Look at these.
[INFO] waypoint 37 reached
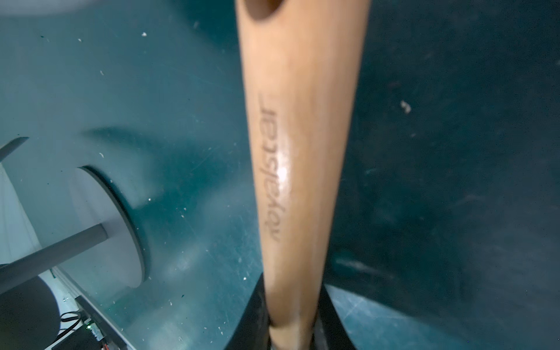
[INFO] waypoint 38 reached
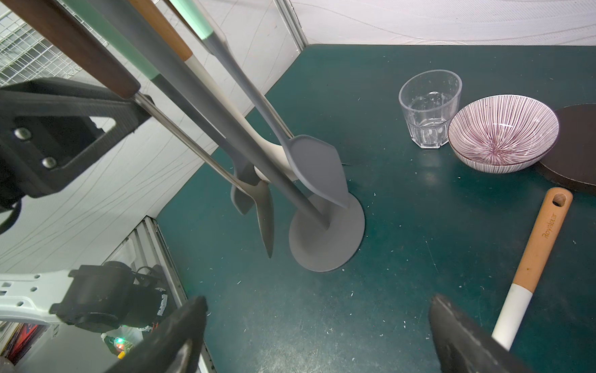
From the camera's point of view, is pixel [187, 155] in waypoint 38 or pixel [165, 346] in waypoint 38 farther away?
pixel [187, 155] in waypoint 38

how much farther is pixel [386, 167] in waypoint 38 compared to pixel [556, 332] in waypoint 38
19.1cm

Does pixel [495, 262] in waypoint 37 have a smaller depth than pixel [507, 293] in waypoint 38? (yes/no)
yes

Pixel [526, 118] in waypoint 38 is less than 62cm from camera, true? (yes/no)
yes

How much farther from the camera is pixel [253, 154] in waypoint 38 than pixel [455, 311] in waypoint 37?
18.5cm

